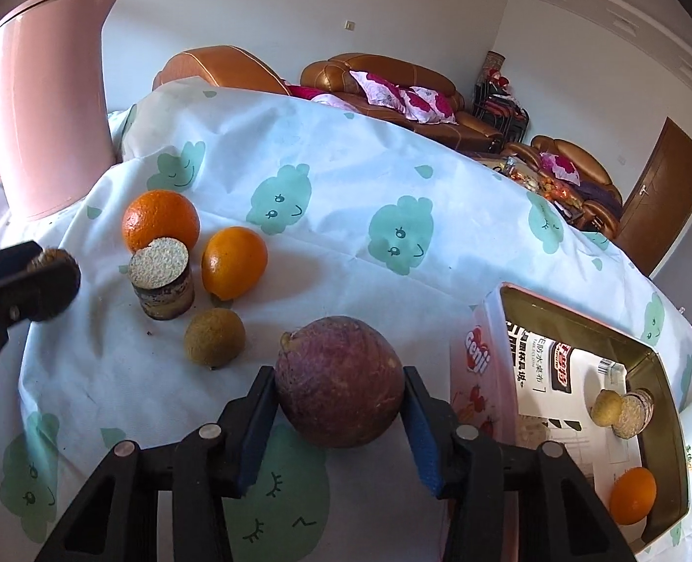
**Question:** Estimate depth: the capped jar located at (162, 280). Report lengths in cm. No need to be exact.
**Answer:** 12

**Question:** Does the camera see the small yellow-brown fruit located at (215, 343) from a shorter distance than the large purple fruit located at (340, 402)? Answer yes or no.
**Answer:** No.

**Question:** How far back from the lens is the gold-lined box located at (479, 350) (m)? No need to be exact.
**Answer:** 0.13

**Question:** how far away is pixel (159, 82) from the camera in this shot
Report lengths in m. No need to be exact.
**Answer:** 1.12

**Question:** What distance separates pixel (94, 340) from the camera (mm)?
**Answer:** 112

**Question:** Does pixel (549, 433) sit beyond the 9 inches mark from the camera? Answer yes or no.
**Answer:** No.

